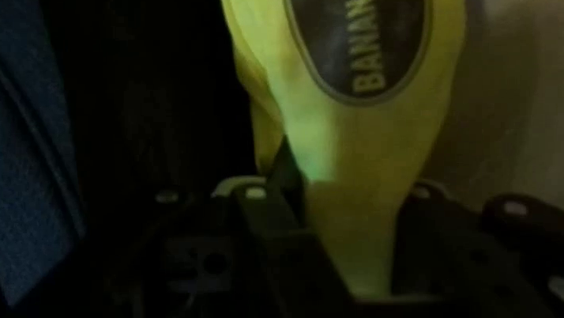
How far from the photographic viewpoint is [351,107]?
4.88 inches

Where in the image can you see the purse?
(343, 19)

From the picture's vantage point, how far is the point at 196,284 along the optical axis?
0.391 feet

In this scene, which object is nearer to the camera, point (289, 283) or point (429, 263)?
point (289, 283)

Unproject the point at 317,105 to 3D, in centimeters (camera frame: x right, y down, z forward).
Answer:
(0.7, -1.2, 12.5)

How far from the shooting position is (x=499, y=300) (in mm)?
93

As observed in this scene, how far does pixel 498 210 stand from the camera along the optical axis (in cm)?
12.8

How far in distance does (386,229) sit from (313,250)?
37mm

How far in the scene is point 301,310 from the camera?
0.282 feet

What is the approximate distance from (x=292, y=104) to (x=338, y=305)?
0.171ft

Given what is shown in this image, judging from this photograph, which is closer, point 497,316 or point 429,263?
point 497,316

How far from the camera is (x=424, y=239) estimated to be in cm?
11.7

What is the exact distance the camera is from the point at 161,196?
128 millimetres

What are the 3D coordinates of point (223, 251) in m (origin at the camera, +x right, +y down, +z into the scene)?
(-0.012, 0.019, 0.119)

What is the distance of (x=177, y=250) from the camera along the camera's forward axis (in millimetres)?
117

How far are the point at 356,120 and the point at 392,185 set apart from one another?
0.018 m
